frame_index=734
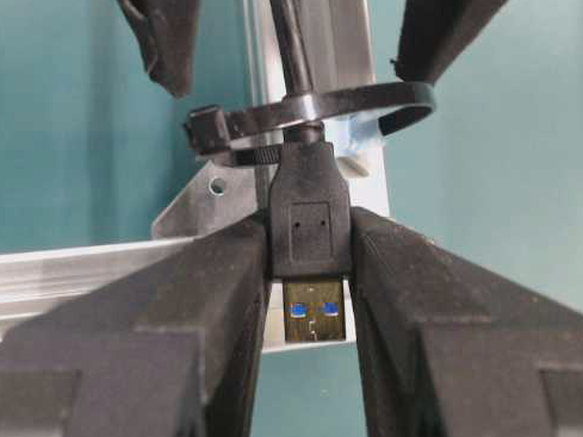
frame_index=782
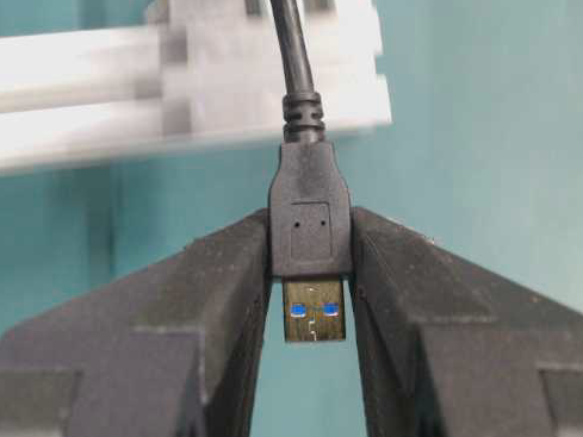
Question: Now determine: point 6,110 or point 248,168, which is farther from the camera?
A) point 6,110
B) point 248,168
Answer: B

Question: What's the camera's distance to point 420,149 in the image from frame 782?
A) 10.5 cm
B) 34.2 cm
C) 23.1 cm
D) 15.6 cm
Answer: C

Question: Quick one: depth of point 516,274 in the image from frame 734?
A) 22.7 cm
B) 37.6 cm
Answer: A

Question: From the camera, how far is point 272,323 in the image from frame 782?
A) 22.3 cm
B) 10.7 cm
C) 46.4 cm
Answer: A

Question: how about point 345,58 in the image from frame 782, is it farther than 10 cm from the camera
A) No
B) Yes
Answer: B

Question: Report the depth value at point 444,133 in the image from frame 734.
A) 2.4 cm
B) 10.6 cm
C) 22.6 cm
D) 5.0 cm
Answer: C

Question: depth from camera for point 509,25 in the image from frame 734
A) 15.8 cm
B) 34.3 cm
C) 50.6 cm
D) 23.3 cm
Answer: D

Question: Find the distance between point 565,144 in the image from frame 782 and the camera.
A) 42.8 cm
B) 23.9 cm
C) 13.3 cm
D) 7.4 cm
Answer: B

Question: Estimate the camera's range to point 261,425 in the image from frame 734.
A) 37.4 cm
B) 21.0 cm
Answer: B

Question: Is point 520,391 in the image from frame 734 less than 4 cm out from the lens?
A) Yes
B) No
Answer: B

